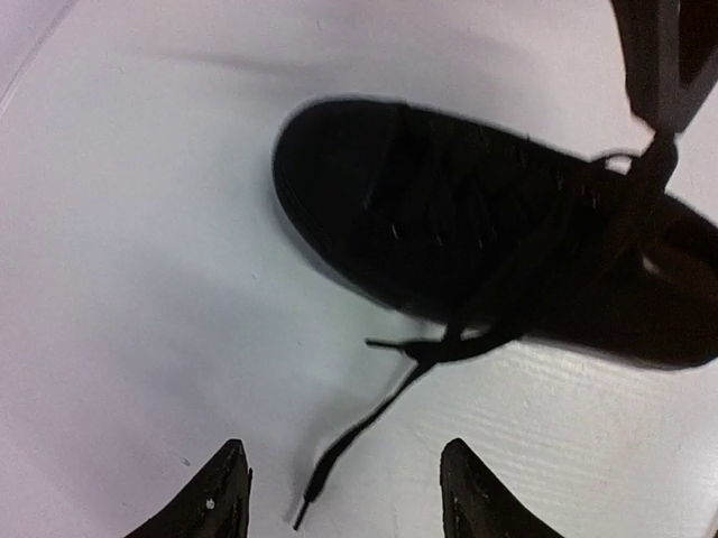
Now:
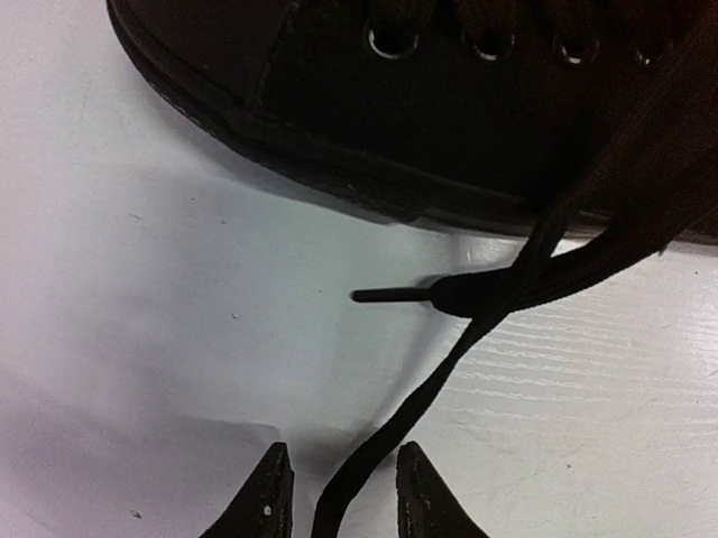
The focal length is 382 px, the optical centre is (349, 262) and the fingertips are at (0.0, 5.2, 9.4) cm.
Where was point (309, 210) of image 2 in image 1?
[351, 295]
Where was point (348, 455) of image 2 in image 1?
[345, 427]
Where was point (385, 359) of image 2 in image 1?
[375, 378]
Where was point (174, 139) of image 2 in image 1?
[284, 239]
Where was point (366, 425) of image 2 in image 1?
[356, 412]
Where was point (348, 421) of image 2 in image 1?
[347, 408]
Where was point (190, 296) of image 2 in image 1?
[275, 327]
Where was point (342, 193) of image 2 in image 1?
[369, 290]
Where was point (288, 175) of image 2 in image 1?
[347, 278]
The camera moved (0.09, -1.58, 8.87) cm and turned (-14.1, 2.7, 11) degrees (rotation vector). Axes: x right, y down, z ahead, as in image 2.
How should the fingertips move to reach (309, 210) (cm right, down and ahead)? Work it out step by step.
Same point in image 1: (351, 295)
Lens distortion: too large to triangulate
Depth by eye ≈ 9.4 cm
Right of the camera = (x - centre x) · depth / focal length = (309 - 349) · 9.4 / 382 = -1.0 cm
Down from the camera = (y - centre y) · depth / focal length = (210 - 262) · 9.4 / 382 = -1.3 cm
From the fingertips = (right, down, depth) - fingertips = (-1.0, -1.3, 9.4) - (0.0, 5.2, 9.4) = (-1.0, -6.5, 0.0) cm
Would the fingertips close on that exact spot? no
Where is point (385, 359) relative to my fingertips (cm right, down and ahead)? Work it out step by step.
Same point in image 1: (375, 378)
Lens distortion: small
With the camera's turn undone = (375, 378) rotated by (14.1, -2.7, -11) degrees = (368, 276)
Parallax in y = 276 - 359 = -83 px
Pixels from centre = 276 - 262 = 14 px
Depth = (focal length · move down - pixels from centre · move ahead) / parallax = (382 · (-1.58) - 14 · 8.87) / (-83) = (-603.56 - 124.18) / (-83) = -727.74 / (-83) = 8.8 cm
Right of the camera = (x - centre x) · depth / focal length = (385 - 349) · 8.8 / 382 = 0.8 cm
Down from the camera = (y - centre y) · depth / focal length = (359 - 262) · 8.8 / 382 = 2.2 cm
From the fingertips = (right, down, depth) - fingertips = (0.8, 2.2, 8.8) - (0.0, 5.2, 9.4) = (0.8, -3.0, -0.6) cm
Would the fingertips close on that exact spot? no
